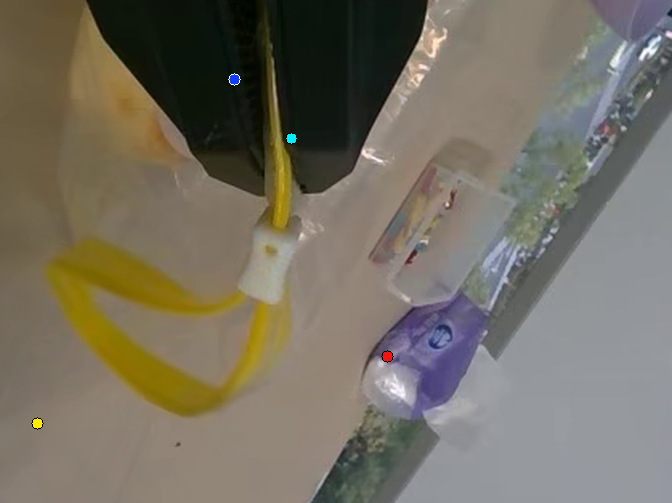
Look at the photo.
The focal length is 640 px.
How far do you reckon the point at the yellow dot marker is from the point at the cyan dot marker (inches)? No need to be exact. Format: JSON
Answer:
{"value_in": 8}
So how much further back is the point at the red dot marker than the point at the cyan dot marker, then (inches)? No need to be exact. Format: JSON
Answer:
{"value_in": 19}
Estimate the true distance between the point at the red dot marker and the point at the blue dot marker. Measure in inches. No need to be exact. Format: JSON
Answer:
{"value_in": 19}
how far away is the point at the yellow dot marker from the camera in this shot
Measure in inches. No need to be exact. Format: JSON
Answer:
{"value_in": 10}
